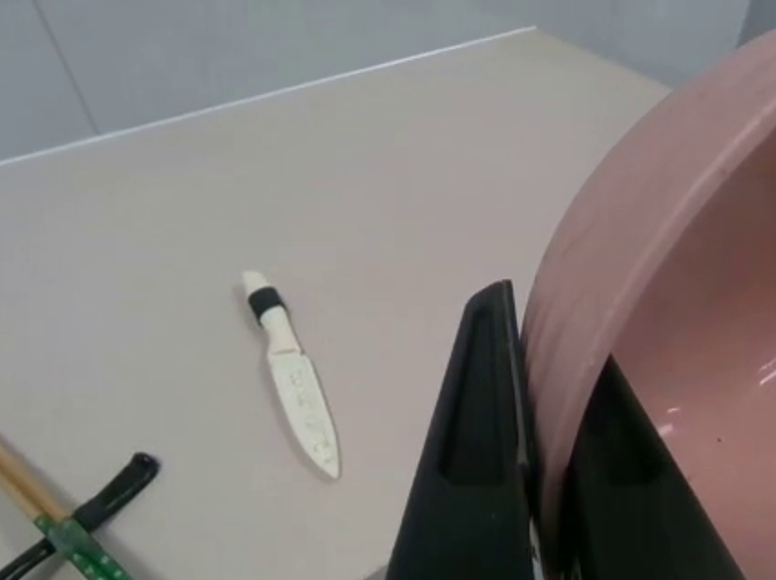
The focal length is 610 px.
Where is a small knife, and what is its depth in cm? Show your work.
Location: (293, 372)
Opposite edges: (272, 382), (315, 367)
Apparent span = √((315 - 272)² + (382 - 367)²) = 46 px
Real span ≈ 2.8 cm
Distance = focal length × real span / apparent span = 610 × 2.8 / 46 = 37.1 cm
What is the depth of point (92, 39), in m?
0.566
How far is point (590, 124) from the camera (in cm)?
70.1
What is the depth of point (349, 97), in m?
0.691
